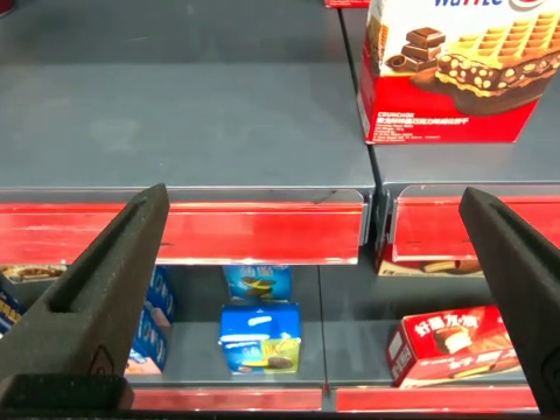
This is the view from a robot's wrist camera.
**Question:** So how far away from us is pixel (x=434, y=211) in this picture? (in inches)
**Answer:** 8.5

**Question:** Tell me the distance from the viewpoint to pixel (x=106, y=120). (in inches)
**Answer:** 10.5

**Question:** Compute the depth of pixel (x=75, y=295) in camera coordinates. (in inches)
**Answer:** 3.2

